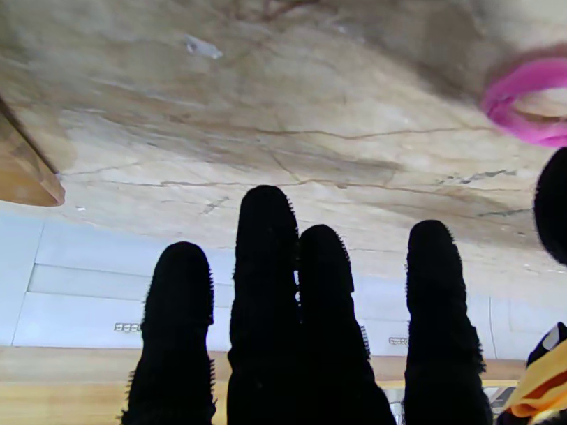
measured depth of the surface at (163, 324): 0.113 meters.
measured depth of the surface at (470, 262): 0.321 meters.
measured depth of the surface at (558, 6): 0.069 meters.
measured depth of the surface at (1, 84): 0.143 meters.
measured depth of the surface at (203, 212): 0.287 meters.
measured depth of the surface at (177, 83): 0.123 meters.
